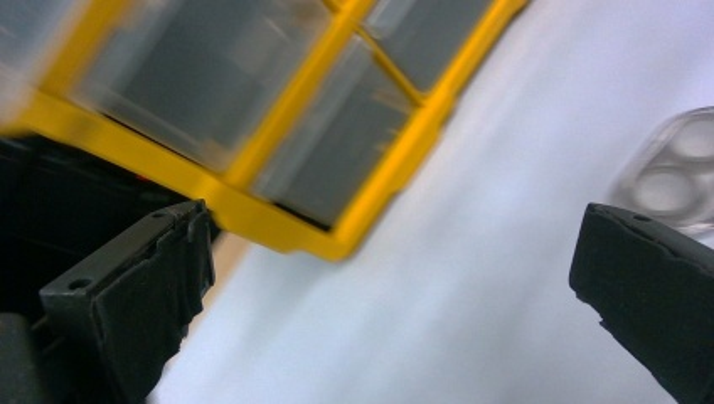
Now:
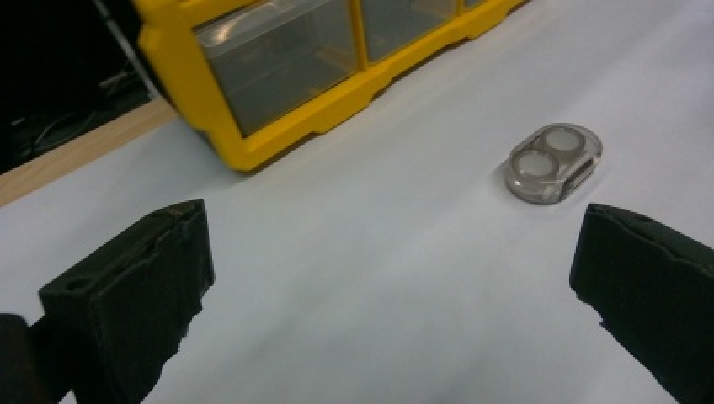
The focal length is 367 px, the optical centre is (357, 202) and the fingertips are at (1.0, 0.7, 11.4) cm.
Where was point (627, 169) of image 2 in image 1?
out of view
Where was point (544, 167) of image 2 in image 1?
[681, 195]
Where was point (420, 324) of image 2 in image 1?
out of view
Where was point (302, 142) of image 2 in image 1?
[386, 209]
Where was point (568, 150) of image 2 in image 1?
[709, 156]
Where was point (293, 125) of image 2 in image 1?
[374, 194]
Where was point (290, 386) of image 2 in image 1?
out of view
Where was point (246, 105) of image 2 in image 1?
[320, 199]
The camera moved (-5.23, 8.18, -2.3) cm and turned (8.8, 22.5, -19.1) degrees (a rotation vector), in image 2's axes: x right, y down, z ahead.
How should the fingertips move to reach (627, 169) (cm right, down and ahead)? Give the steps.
Same point in image 1: out of view, so can't triangulate
Estimated depth ≈ 23.4 cm
Right of the camera ≈ 17.4 cm
Down from the camera ≈ -2.1 cm
From the fingertips = (right, down, depth) − fingertips = (17.4, -2.1, 23.4) − (1.0, 0.7, 11.4) = (16.4, -2.8, 12.0) cm
Would the fingertips close on that exact spot? no
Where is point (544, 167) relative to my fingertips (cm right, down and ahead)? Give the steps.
Same point in image 1: (681, 195)
Lens distortion: small
Corrected for the turn = (681, 195) rotated by (-8.8, -22.5, 19.1) degrees = (469, 313)
Shift in y = 313 − 167 = 146 px
Pixels from centre = 313 − 202 = 111 px
Depth = (focal length × move down − pixels from centre × move ahead) / shift = (367 × 8.18 − 111 × (-2.3)) / 146 = (3002.06 − (-255.3)) / 146 = 3257.36 / 146 = 22.3 cm
Right of the camera ≈ 11.5 cm
Down from the camera ≈ -2.2 cm
From the fingertips = (right, down, depth) − fingertips = (11.5, -2.2, 22.3) − (1.0, 0.7, 11.4) = (10.5, -2.9, 10.9) cm
Would the fingertips close on that exact spot? no
